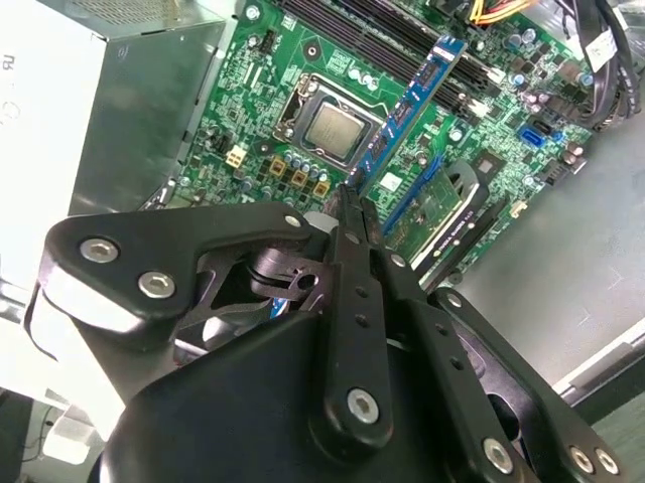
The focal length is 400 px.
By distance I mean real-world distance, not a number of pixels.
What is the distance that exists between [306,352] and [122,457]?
0.124ft

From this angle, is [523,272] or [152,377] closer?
[152,377]

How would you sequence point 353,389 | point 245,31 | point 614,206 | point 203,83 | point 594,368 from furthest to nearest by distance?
point 203,83
point 245,31
point 614,206
point 594,368
point 353,389

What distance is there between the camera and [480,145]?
0.930ft

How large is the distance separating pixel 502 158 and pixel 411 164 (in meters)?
0.064

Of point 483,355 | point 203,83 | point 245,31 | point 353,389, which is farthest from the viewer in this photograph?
point 203,83

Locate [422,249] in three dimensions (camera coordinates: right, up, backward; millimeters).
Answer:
(63, -7, -248)

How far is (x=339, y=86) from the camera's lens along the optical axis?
0.875ft

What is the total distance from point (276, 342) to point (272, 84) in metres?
0.231

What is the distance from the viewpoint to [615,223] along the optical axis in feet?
0.751

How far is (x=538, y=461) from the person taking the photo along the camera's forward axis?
8.5cm

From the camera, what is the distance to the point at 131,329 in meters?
0.068

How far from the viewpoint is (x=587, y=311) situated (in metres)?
0.215

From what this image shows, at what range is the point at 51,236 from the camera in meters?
0.070

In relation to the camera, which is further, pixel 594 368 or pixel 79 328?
pixel 594 368

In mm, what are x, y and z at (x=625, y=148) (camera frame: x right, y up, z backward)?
(189, 56, -245)

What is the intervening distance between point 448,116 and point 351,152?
0.072m

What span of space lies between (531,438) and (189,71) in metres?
0.246

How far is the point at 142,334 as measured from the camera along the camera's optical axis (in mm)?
69

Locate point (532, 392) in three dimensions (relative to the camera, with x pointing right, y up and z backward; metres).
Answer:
(0.051, -0.038, -0.096)

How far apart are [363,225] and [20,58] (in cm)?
13.2

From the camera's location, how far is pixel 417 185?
0.293 metres

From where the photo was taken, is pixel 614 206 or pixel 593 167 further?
pixel 593 167
